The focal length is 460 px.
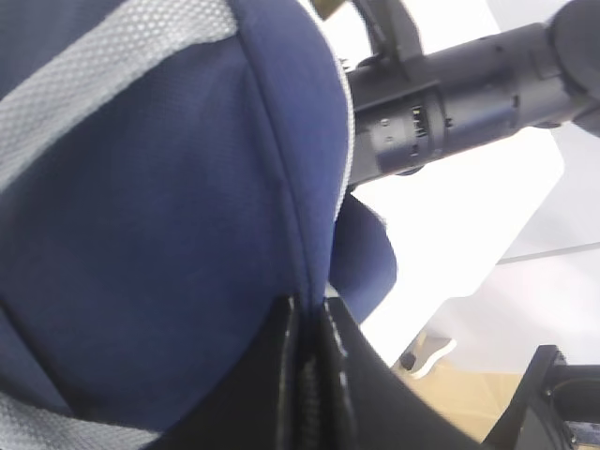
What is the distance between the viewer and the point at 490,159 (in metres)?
0.657

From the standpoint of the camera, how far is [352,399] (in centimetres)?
7.3

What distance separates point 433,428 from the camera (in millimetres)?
65

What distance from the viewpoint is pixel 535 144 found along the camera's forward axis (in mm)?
760

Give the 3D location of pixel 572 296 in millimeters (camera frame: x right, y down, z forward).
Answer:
(586, 187, 1002)

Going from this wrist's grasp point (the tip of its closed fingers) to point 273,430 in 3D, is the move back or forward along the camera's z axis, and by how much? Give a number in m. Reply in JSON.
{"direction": "back", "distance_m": 0.057}

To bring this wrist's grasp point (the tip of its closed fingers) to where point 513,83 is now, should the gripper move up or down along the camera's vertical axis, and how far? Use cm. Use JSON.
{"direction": "up", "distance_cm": 9.6}

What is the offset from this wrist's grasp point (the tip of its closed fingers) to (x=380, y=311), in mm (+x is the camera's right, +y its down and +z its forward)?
(76, 68, 330)

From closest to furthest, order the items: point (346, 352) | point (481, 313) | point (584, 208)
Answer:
point (346, 352)
point (584, 208)
point (481, 313)

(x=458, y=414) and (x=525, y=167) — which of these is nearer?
(x=525, y=167)

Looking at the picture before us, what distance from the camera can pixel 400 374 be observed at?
1.454 metres

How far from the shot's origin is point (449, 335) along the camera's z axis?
1423 mm

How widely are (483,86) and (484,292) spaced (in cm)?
103.3

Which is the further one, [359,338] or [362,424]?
[359,338]

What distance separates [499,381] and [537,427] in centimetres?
107.9

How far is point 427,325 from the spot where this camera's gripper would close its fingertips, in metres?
1.444

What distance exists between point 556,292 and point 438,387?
63.5 cm

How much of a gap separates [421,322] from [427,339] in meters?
1.101

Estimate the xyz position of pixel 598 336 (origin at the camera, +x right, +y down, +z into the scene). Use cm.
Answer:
(65.5, 27.7, 102.1)

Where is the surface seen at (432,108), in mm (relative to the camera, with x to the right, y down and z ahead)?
(67, -52, 236)

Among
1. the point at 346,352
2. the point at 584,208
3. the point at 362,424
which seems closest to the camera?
the point at 362,424

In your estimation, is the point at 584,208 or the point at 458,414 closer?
the point at 584,208

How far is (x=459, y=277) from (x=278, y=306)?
478 millimetres

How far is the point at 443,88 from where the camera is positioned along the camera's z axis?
0.768 ft

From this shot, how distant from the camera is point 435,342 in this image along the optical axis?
4.823ft

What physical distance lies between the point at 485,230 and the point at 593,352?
69.7 centimetres

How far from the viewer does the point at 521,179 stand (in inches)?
27.67
